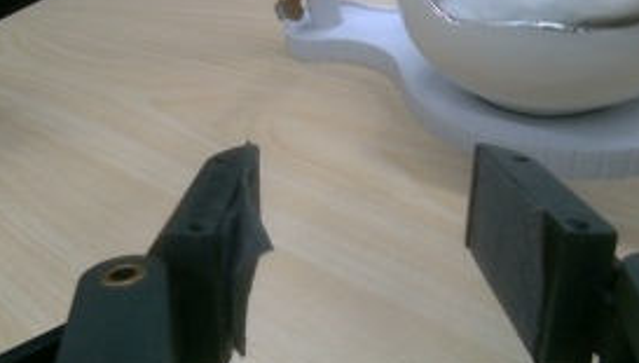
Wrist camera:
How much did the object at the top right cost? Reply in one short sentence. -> I can't tell its price from the photo.
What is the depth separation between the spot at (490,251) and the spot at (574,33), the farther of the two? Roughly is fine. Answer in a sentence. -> The front-to-back separation from the spot at (490,251) back to the spot at (574,33) is 7 cm.
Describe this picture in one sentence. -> Two dark gripper fingers are held open over a light wood-grain surface, with a whitish rounded bowl on a pale curved base at the top right.
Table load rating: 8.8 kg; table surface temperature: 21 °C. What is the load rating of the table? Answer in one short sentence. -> The table's load rating is 8.8 kg.
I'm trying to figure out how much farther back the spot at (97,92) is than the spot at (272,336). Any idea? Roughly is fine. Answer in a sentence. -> With the spot at (272,336) set to zero depth, the spot at (97,92) sits at 16 cm.
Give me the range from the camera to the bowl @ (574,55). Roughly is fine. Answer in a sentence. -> From where the picture was taken, the bowl @ (574,55) is about 17 cm away.
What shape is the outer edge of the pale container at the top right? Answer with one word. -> Round
